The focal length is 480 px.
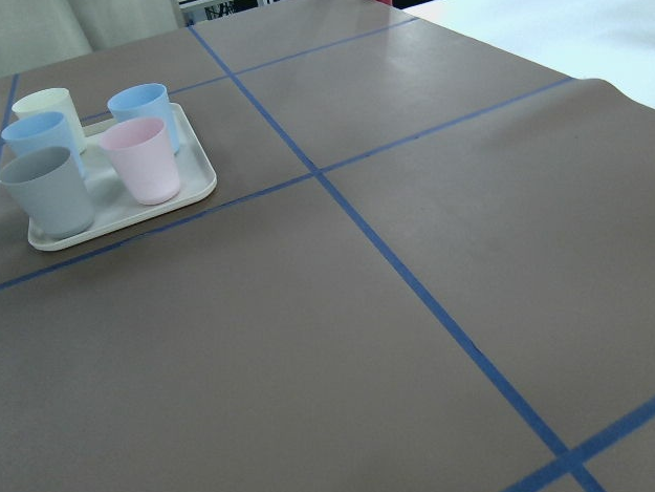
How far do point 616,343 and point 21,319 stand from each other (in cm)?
51.7

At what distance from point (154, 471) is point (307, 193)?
0.33m

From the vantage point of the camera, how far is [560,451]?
0.30 metres

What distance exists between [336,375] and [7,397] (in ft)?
0.89

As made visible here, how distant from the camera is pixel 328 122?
2.246 ft

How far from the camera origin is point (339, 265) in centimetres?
45.9

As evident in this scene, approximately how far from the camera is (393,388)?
0.35 m

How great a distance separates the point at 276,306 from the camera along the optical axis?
43.0 centimetres

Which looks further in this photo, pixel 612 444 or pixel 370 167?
pixel 370 167

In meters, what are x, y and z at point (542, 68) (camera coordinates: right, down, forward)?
(0.319, -0.263, 0.717)

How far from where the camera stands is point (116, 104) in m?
0.64

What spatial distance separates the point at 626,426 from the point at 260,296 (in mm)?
295

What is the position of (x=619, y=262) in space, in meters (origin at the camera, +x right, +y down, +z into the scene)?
(0.249, 0.014, 0.411)

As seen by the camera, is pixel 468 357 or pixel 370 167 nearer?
pixel 468 357

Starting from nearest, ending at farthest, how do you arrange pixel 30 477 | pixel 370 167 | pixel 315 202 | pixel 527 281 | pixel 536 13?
pixel 30 477, pixel 527 281, pixel 315 202, pixel 370 167, pixel 536 13

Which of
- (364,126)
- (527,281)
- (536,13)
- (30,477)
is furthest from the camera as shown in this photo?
(536,13)

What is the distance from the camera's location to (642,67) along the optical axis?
2.938ft

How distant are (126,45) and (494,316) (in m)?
1.08

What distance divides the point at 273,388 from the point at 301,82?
58.1cm

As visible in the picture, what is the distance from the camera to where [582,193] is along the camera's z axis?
0.49 meters

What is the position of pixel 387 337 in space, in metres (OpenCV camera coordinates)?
(0.048, 0.073, 0.387)

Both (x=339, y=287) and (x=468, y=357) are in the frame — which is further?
(x=339, y=287)

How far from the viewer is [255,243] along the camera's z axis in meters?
0.50
